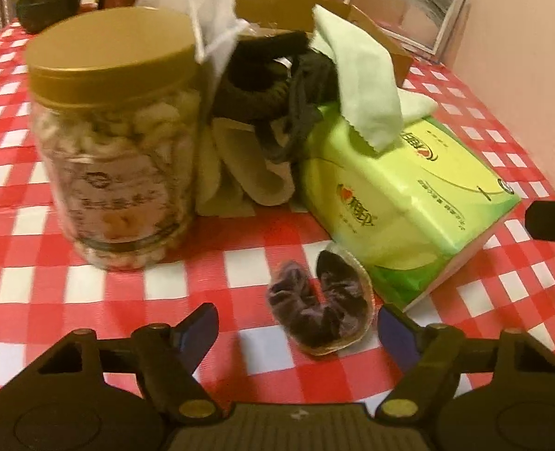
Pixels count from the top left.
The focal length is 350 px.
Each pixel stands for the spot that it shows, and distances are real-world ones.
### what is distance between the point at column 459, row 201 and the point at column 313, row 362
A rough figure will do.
12 cm.

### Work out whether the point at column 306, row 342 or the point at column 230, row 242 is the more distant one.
The point at column 230, row 242.

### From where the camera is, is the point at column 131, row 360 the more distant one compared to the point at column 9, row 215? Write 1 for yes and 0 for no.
0

